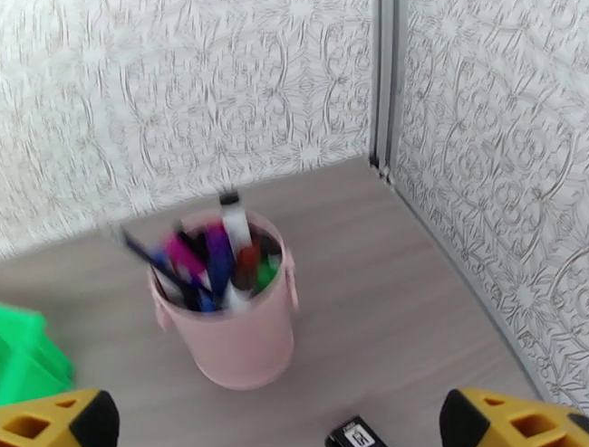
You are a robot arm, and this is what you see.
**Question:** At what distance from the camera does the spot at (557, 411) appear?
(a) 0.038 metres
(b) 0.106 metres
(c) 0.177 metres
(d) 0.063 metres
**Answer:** d

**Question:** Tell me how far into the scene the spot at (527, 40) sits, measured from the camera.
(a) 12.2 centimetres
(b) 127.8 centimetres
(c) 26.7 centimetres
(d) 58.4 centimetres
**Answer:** c

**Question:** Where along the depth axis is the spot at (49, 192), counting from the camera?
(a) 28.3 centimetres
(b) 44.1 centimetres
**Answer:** b

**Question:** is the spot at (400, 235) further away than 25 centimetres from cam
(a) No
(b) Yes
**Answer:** b

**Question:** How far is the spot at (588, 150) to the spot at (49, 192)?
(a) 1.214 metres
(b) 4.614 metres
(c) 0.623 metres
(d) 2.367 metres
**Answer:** c

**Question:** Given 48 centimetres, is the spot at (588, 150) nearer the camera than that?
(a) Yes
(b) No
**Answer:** a

